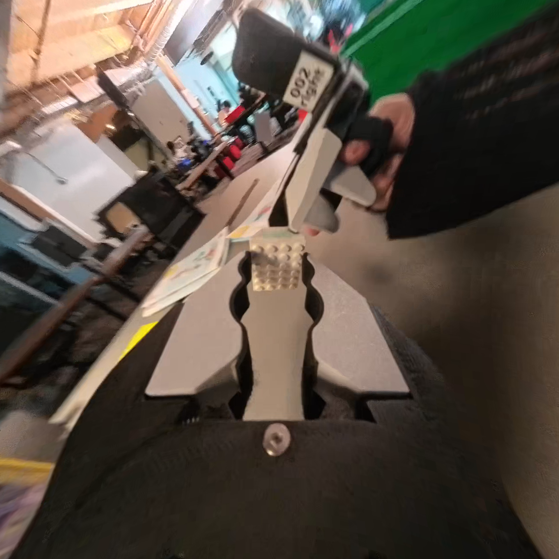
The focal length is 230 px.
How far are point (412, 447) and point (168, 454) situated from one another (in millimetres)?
51

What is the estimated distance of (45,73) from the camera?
3.96 m

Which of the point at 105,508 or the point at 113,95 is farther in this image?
the point at 113,95

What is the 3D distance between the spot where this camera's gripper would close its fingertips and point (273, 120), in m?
5.46

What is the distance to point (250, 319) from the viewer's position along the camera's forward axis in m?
0.25

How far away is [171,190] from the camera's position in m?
1.98

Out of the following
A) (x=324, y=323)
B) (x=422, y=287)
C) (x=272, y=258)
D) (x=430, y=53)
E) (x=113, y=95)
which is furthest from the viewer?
(x=113, y=95)

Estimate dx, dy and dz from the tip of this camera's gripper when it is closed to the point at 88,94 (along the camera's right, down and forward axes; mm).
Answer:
(-3817, -3674, 4531)

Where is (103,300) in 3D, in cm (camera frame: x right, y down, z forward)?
(-326.2, 38.0, 434.0)

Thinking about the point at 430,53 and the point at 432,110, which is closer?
the point at 432,110

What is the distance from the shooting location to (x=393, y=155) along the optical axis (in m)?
0.18

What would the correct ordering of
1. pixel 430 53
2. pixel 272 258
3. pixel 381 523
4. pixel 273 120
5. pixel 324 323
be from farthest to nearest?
pixel 273 120 → pixel 430 53 → pixel 272 258 → pixel 324 323 → pixel 381 523

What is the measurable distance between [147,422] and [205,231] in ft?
1.74

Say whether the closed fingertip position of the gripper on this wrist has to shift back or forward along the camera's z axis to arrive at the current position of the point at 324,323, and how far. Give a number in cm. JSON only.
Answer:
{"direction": "back", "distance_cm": 6.7}

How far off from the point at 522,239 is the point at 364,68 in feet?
1.05

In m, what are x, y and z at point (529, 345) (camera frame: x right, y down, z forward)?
(0.119, 0.031, 0.112)

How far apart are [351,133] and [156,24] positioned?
736.1 centimetres

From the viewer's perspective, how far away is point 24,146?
4.51 m

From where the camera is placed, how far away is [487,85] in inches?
6.36

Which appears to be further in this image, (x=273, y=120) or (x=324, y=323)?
(x=273, y=120)

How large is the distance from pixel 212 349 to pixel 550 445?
5.27 inches

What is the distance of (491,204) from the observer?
16.5 cm

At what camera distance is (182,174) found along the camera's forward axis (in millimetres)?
4131

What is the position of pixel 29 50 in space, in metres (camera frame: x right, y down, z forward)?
(-3.669, -3.353, 3.439)

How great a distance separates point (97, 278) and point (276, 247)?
7.266 ft

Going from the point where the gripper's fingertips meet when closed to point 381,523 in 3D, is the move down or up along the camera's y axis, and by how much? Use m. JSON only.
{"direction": "down", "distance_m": 0.057}

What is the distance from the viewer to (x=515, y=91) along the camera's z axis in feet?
0.51
